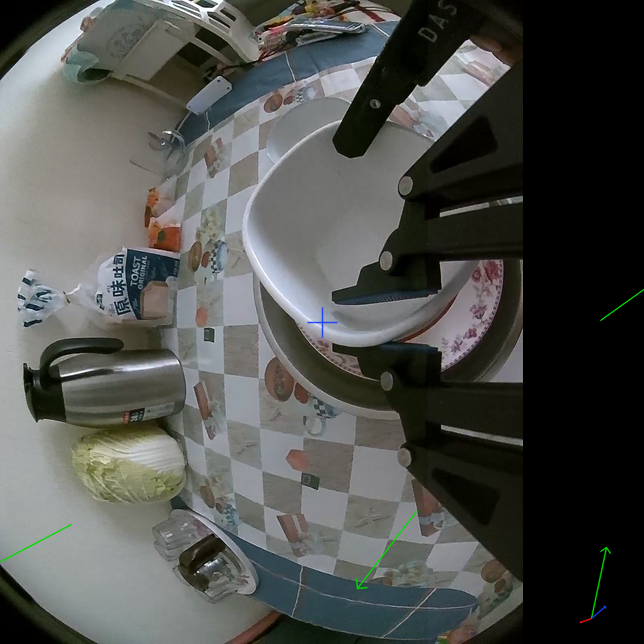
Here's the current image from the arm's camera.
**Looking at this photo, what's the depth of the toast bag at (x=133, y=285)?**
333 mm

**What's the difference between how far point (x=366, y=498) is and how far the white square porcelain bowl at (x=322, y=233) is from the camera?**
68 mm

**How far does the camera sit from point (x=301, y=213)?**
134 mm

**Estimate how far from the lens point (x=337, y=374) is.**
184 mm

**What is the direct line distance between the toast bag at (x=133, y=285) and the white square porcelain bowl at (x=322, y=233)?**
314 mm

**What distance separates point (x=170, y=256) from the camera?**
390 mm

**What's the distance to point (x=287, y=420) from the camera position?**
272 mm

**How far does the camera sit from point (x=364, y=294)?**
91 mm

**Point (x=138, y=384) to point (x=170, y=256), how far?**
220 mm

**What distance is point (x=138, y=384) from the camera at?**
330 mm

